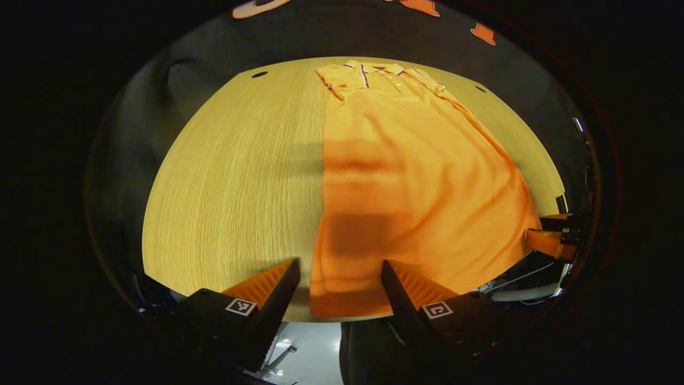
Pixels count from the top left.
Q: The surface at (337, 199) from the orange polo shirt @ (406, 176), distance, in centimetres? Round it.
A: 8
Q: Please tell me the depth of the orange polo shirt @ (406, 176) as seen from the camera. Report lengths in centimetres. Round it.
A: 17
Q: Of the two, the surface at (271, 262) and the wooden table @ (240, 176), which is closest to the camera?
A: surface at (271, 262)
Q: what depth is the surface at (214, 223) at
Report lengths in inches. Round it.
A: 6
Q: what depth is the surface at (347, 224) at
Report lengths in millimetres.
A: 149
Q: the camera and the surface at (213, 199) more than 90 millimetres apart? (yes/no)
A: yes
